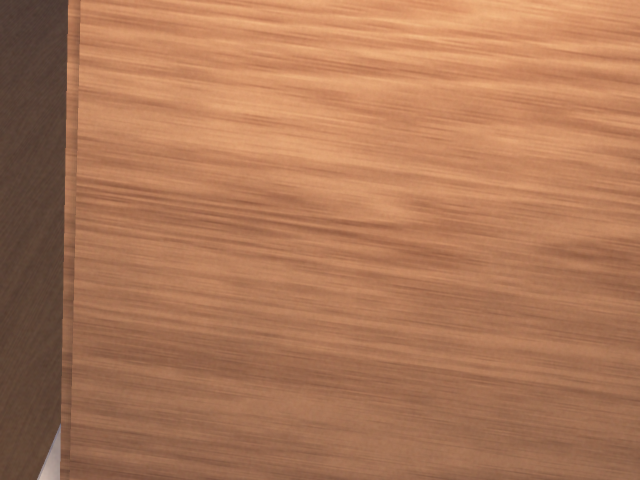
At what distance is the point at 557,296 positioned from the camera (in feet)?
2.15

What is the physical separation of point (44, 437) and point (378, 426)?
1239 millimetres

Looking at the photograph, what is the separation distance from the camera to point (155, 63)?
23.57 inches

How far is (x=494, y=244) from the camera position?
0.64m

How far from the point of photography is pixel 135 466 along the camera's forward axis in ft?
2.44

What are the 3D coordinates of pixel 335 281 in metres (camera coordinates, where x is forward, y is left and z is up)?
(0.660, -0.009, -0.025)

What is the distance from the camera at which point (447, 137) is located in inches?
23.98

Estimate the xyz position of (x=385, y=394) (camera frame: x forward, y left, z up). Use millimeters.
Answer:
(699, -42, -99)

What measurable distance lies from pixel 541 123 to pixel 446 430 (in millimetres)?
220

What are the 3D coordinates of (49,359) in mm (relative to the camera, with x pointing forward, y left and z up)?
(2009, 496, -219)

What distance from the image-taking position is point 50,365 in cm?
199.4

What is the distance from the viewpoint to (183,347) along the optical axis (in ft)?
2.27

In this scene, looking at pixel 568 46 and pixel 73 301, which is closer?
pixel 568 46

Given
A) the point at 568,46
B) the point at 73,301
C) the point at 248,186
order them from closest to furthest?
the point at 568,46
the point at 248,186
the point at 73,301

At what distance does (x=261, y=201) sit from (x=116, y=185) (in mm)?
85

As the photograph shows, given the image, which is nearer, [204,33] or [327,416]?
[204,33]

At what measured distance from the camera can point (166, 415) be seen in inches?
28.31

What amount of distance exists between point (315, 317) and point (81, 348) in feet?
0.50

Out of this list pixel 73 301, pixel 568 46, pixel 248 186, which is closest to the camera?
pixel 568 46

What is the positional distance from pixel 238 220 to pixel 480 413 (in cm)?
20.3

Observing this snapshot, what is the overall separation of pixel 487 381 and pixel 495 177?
0.468ft

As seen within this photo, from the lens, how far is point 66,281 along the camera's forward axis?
67.7cm
